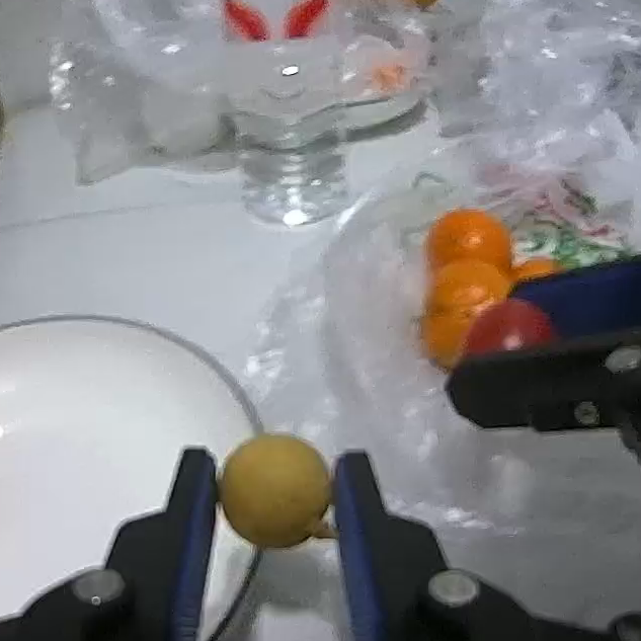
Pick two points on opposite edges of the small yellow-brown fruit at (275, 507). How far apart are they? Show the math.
Real size ~ 2.4 cm
Edges: (275, 432), (275, 549)
Size in the image = 549 - 432 = 117 px
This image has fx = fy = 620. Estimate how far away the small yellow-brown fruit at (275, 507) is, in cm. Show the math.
Distance = focal length * real size / size in the image = 620 * 2.4 / 117 = 12.7 cm
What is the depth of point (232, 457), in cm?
12.4
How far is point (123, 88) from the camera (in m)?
0.39
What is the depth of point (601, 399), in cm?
10.2
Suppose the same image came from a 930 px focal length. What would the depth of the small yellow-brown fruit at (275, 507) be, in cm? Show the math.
Distance = focal length * real size / size in the image = 930 * 2.4 / 117 = 19.1 cm
